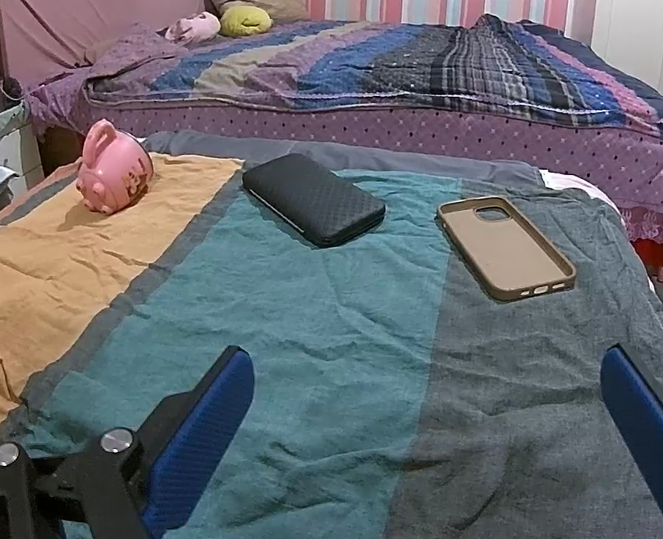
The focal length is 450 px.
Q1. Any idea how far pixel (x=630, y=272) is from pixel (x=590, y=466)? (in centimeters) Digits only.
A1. 18.9

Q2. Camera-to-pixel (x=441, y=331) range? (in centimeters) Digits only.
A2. 29.4

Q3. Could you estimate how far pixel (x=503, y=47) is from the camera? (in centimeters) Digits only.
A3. 138.5

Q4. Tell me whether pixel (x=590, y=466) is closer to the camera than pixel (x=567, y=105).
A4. Yes.

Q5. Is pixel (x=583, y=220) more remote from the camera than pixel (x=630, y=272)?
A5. Yes.

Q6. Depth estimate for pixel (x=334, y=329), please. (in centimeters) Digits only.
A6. 30.2

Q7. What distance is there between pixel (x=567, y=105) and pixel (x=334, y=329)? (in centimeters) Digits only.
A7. 82.2

